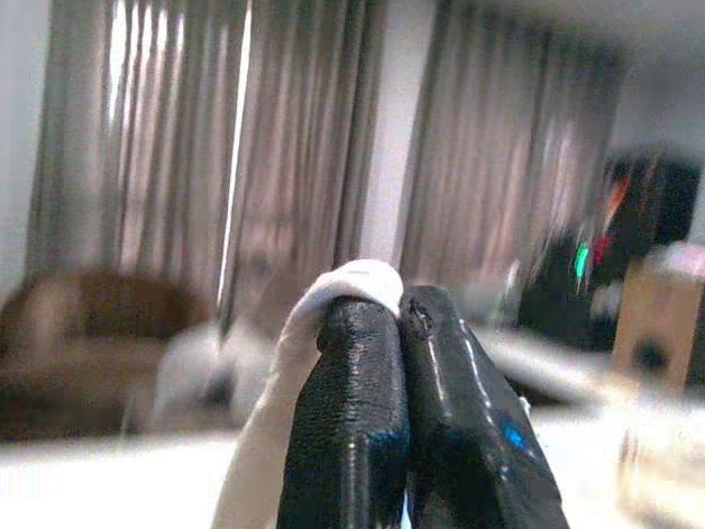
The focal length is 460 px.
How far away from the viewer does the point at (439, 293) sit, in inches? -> 3.5 in
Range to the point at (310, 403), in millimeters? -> 64 mm
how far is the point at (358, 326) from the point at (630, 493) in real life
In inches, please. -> 29.2 in
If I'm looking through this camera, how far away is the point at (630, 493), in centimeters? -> 63.0 cm
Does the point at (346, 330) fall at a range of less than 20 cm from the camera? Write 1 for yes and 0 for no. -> 1
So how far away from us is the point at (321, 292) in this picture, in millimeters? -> 91 mm
